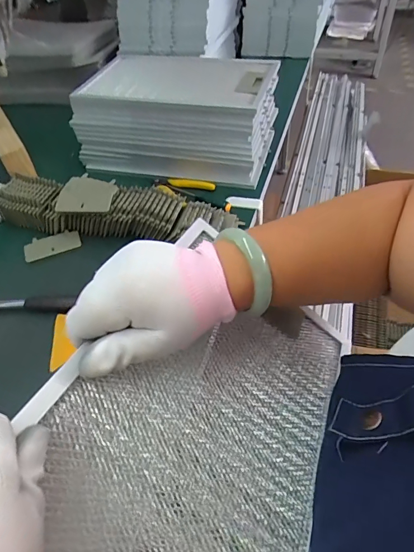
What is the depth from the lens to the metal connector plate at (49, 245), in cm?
61.9
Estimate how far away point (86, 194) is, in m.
0.609
